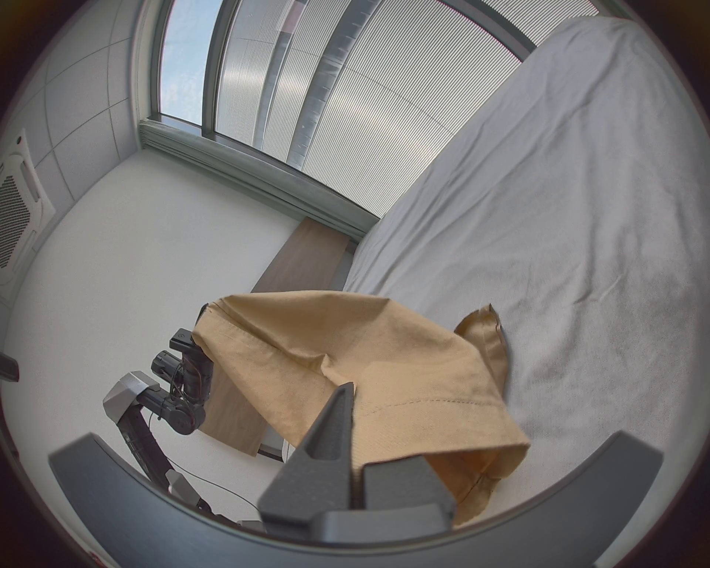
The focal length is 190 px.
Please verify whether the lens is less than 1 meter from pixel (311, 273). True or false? False.
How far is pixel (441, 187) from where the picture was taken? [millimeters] 583 millimeters.
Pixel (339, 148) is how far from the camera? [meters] 1.073 meters.
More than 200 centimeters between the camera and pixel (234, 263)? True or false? False.
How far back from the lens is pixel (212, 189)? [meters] 1.243 meters.
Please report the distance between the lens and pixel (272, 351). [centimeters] 20.3 centimeters.
